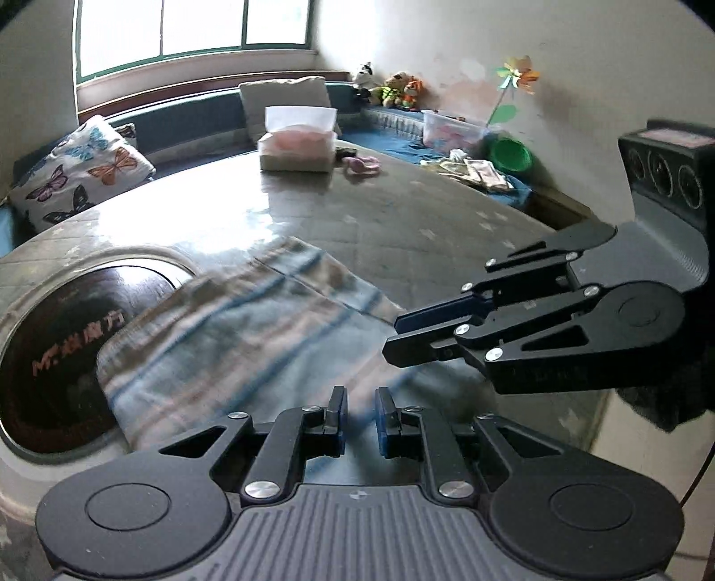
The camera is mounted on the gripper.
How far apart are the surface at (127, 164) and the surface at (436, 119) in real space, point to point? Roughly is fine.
Roughly 63 in in a straight line.
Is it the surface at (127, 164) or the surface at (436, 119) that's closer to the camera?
The surface at (127, 164), by the look of it.
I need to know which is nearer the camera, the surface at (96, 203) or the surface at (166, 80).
That's the surface at (96, 203).
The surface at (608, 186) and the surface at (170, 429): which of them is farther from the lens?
Farther: the surface at (608, 186)
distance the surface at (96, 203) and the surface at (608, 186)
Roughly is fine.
Just about 93 in.
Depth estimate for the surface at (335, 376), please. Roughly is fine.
Estimated at 8 in.
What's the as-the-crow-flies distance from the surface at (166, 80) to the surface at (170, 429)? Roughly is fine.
roughly 99 in
